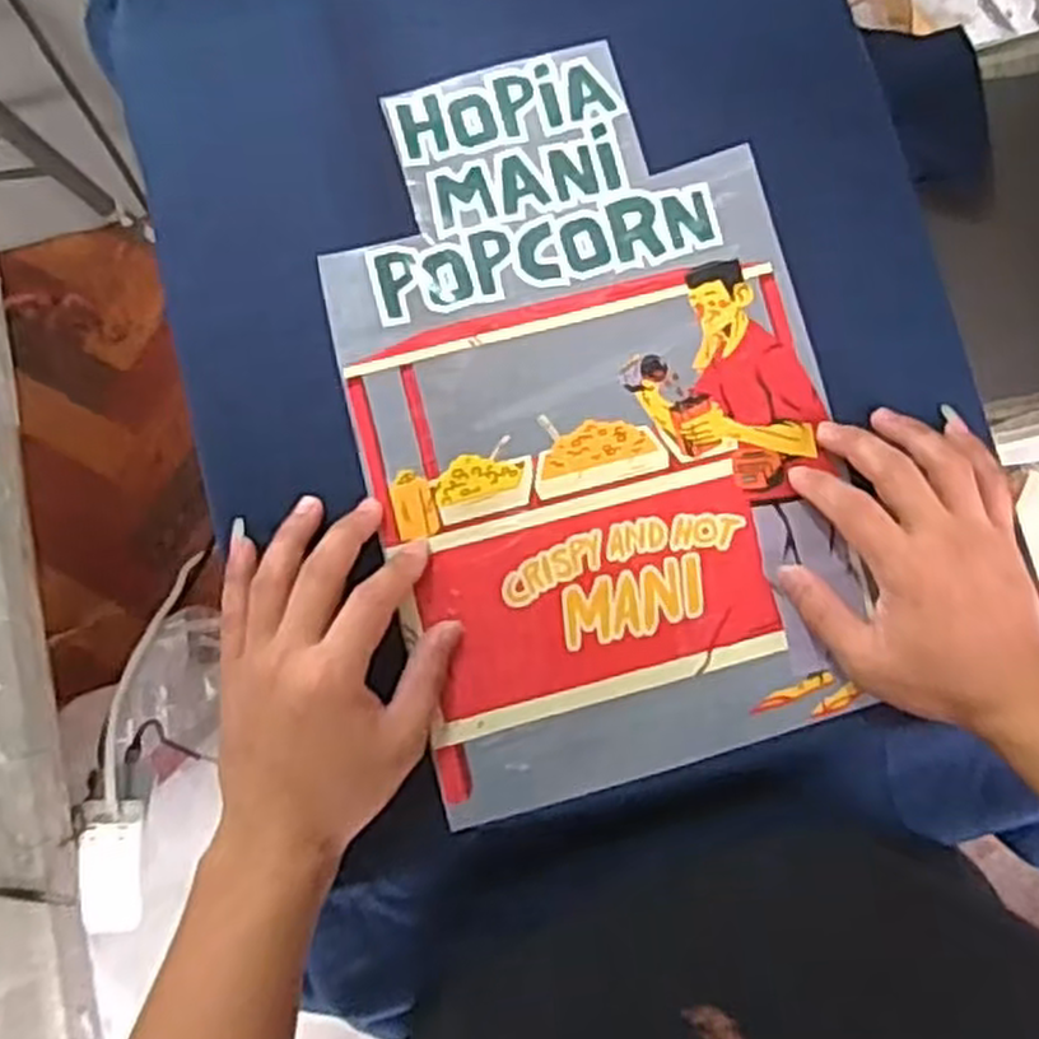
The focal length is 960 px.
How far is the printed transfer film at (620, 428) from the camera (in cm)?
51.8
